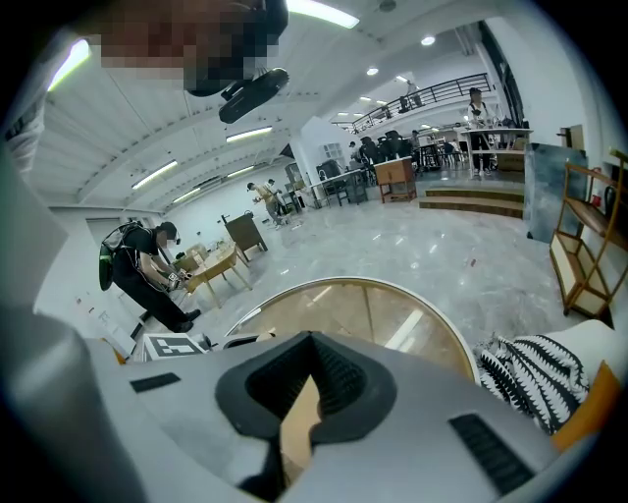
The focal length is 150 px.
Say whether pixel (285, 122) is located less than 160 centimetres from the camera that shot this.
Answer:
nope
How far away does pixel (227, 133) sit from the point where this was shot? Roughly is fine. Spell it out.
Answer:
two hundred sixty centimetres
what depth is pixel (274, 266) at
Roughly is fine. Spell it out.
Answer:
one hundred eighty-seven centimetres
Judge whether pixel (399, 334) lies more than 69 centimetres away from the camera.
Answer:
nope
